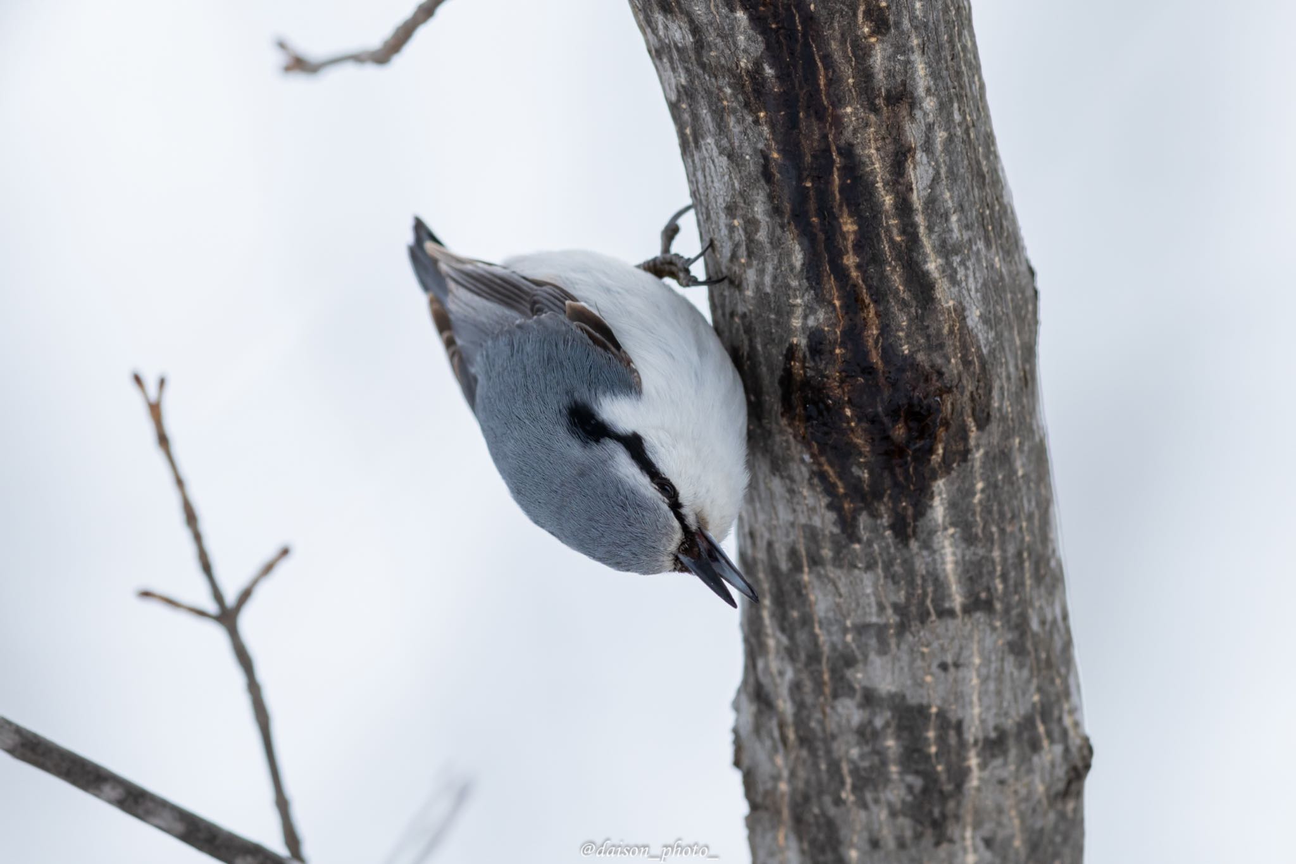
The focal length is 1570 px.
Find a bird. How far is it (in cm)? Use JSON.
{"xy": [599, 399], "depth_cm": 37.7}
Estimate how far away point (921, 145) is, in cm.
32.9
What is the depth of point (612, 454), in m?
0.371
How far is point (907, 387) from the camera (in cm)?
34.9
